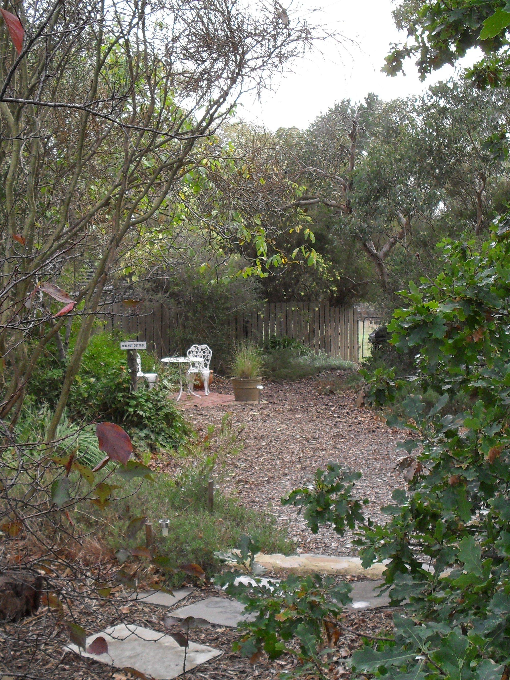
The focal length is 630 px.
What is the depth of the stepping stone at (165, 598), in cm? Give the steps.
Edge pixels: (129, 598), (191, 592)
Real span: about 37.8 cm
Span in the image = sqrt((191 - 129)^2 + (598 - 592)^2) = 62 px
Distance = focal length * real span / span in the image = 630 * 37.8 / 62 = 384.1 cm
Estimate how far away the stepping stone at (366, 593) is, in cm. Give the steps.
Edge pixels: (349, 596), (388, 593)
Real span: about 23.1 cm
Span in the image = sqrt((388 - 349)^2 + (596 - 593)^2) = 39 px
Distance = focal length * real span / span in the image = 630 * 23.1 / 39 = 373.2 cm
